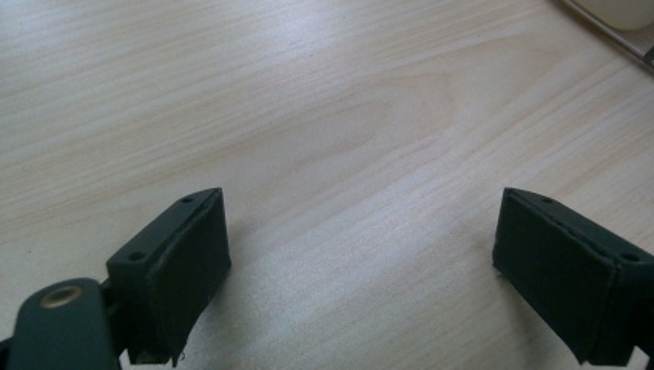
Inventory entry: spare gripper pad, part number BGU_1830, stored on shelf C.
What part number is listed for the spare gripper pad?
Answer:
The part number listed is BGU_1830.
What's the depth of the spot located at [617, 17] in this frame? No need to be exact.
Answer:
14 cm
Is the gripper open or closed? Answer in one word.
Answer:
Open
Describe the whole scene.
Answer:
A pale surface with a wood-grain pattern fills most of the view. Two dark gripper fingers come in from the lower left and lower right, with clear space between them. Part of a grey-edged object with something beige and rounded in it shows in the top right corner.
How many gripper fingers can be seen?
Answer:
Two fingers
